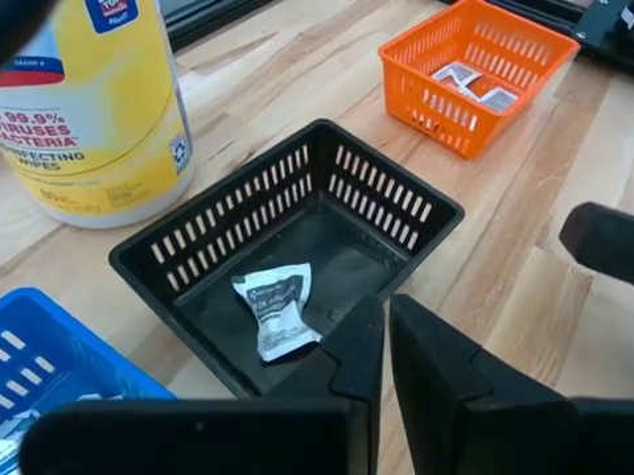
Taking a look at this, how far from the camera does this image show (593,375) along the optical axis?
9.40 inches

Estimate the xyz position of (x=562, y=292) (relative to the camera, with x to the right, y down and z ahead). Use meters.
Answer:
(0.164, 0.037, 0.273)

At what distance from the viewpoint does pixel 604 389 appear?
0.768ft

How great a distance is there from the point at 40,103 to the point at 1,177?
14.0cm

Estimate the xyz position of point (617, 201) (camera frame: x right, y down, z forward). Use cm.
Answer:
(24.3, -2.9, 32.7)

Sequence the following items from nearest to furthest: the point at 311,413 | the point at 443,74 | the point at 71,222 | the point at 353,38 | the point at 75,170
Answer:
1. the point at 311,413
2. the point at 75,170
3. the point at 71,222
4. the point at 443,74
5. the point at 353,38

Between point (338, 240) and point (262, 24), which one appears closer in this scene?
point (338, 240)

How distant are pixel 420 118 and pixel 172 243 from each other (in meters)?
0.226

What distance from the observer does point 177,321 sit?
20.0 centimetres

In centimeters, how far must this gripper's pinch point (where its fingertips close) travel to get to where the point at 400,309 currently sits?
1.5

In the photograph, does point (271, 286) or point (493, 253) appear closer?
point (271, 286)

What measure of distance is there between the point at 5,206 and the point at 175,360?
170 millimetres

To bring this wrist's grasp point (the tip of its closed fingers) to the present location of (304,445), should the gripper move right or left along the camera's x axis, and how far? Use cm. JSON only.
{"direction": "left", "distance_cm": 1.9}

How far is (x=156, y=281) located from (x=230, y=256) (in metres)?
0.048

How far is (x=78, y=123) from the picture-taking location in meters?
0.225

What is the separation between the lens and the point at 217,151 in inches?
13.53

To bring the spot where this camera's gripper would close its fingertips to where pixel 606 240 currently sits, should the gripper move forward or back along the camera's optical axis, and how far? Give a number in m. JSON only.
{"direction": "forward", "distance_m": 0.092}

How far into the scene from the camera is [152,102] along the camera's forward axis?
245 mm

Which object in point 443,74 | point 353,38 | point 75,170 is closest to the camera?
point 75,170

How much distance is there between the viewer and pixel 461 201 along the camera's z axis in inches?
12.64

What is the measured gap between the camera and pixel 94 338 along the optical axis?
184 mm

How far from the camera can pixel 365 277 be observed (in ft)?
0.900

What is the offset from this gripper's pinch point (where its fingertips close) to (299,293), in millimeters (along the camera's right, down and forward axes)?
(-29, 14, 152)

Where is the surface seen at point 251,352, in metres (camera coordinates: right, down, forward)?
(-0.036, 0.065, 0.242)

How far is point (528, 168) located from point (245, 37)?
310mm

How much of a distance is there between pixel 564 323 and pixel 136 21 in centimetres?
29.5

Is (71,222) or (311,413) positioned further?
(71,222)
